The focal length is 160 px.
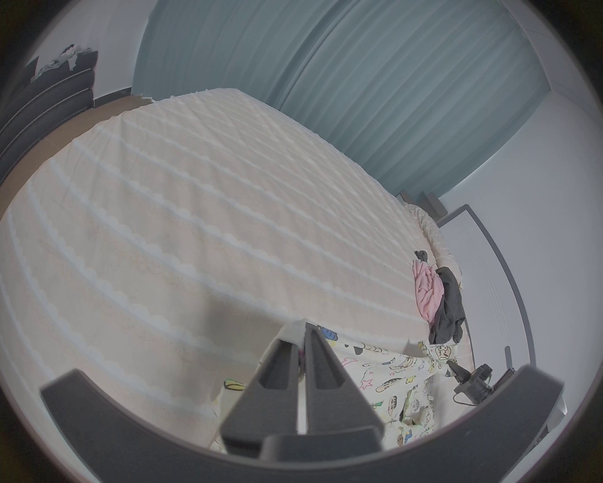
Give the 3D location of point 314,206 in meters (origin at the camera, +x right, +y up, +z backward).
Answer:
(0.037, 0.096, -0.432)

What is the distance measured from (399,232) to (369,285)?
492mm

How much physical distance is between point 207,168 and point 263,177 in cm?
13.3

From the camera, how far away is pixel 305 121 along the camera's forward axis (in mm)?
1054

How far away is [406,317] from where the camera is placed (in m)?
0.404

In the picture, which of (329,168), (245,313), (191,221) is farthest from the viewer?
(329,168)

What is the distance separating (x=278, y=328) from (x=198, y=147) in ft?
1.387

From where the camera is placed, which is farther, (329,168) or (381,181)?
(381,181)

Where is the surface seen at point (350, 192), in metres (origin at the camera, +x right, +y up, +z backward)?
(0.204, 0.199, -0.631)

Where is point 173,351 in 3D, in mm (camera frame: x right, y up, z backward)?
(-144, -125, -134)

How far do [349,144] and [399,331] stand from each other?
128.2cm

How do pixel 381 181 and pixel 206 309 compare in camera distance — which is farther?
pixel 381 181

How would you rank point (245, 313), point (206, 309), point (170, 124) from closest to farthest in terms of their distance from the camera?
point (206, 309), point (245, 313), point (170, 124)

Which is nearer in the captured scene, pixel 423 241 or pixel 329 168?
pixel 329 168

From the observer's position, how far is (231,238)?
254mm

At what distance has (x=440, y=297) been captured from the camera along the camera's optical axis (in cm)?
46.8

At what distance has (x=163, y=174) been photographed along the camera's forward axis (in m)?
0.234

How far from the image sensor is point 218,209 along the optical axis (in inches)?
10.53

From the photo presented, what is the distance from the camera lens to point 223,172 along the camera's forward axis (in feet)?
1.046

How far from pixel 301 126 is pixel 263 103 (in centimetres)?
26.6

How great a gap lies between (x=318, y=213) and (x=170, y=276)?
1.151 ft

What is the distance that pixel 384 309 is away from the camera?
1.210ft

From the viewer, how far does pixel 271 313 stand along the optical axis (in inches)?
8.87
